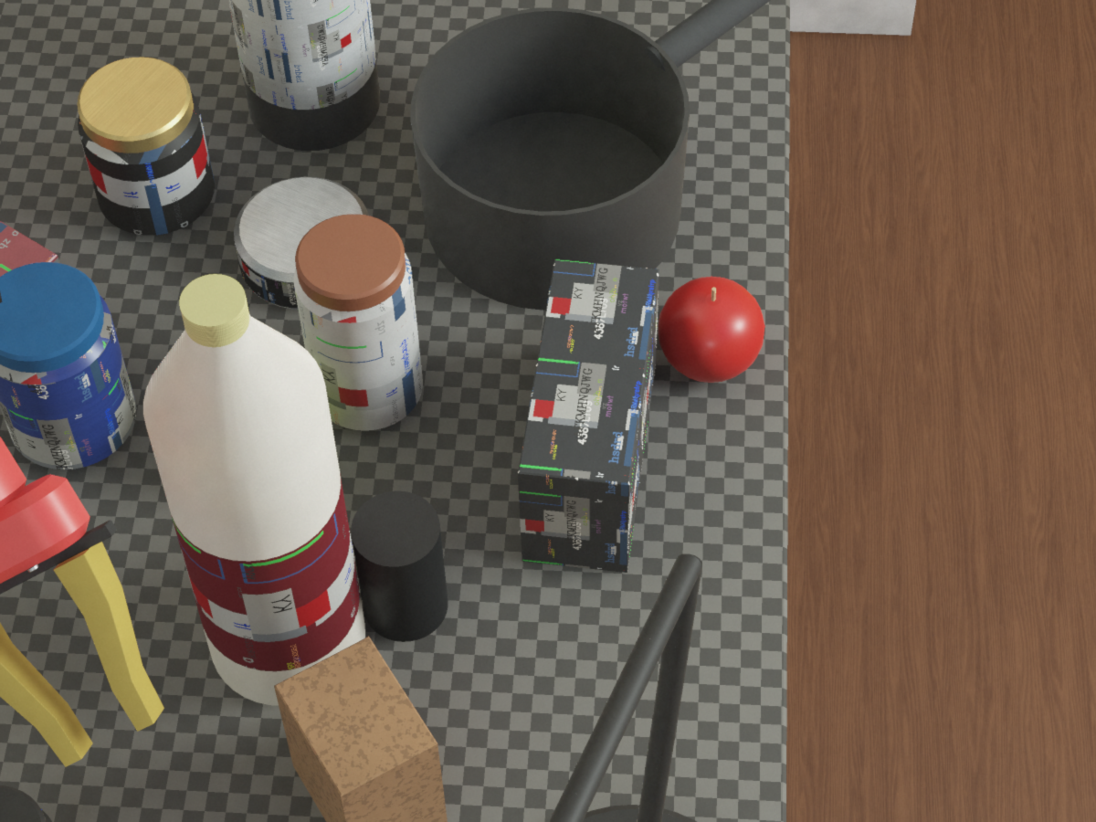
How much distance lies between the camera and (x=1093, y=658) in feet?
7.23

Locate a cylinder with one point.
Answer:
(400, 565)

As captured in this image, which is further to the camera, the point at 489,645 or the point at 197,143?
the point at 197,143

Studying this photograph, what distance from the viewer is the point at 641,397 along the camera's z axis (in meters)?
1.27

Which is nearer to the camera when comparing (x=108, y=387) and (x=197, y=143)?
(x=108, y=387)

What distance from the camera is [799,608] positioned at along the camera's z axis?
2.24m

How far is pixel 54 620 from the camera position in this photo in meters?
1.30

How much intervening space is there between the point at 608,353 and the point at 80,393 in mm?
301

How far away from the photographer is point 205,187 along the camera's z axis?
145.7 centimetres

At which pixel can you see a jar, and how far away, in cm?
[145,146], 139.5 cm

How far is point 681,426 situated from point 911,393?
1.06 meters

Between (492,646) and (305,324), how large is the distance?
0.694 feet

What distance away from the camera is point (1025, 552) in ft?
7.46

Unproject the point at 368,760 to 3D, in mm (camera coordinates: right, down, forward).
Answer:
(-90, 175, 1147)

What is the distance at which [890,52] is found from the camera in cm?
266.3

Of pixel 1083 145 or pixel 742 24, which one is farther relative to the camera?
pixel 1083 145

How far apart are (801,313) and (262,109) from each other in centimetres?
106.7

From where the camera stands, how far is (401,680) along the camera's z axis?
1279 mm

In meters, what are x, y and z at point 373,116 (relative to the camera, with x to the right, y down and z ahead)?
(-0.116, -0.195, 1.516)
